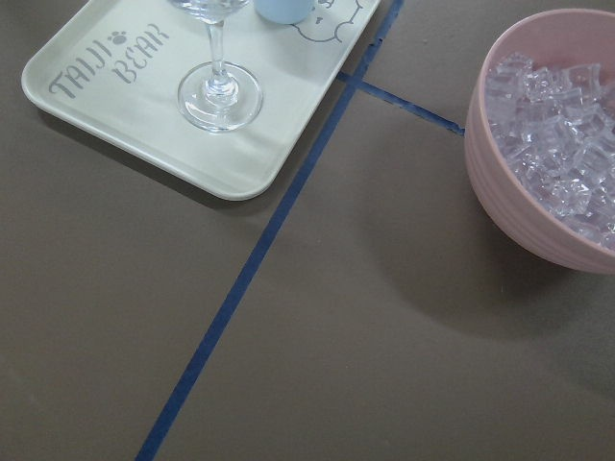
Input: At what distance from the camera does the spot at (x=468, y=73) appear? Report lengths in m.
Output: 0.416
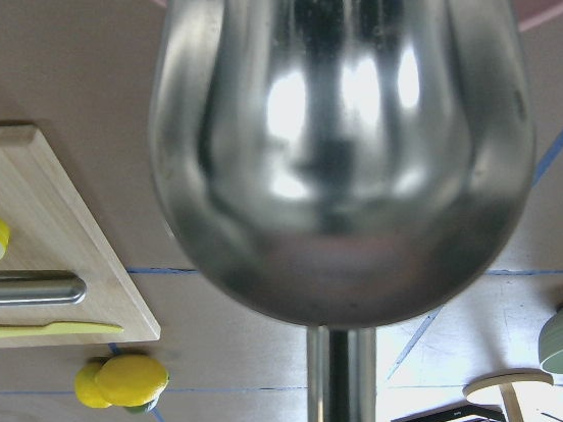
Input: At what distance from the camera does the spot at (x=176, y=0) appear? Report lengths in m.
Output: 0.104
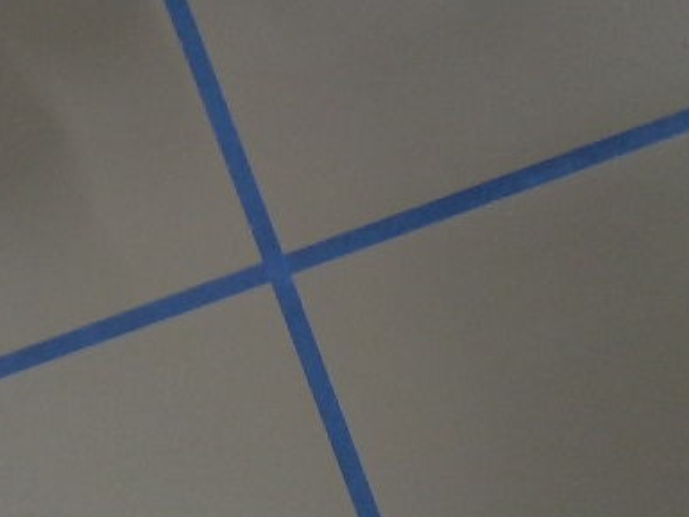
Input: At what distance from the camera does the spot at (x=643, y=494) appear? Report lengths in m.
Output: 0.386
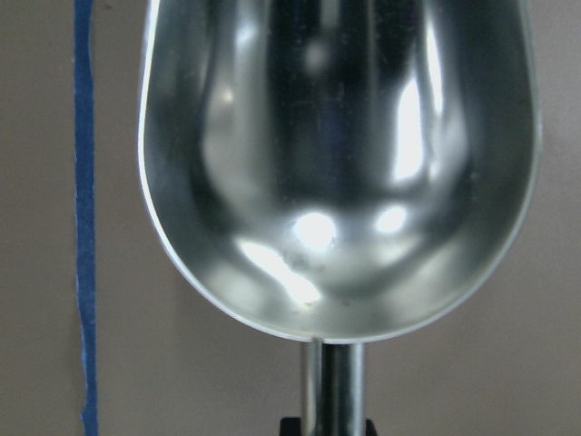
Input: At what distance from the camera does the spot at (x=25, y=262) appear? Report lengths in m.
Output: 0.223
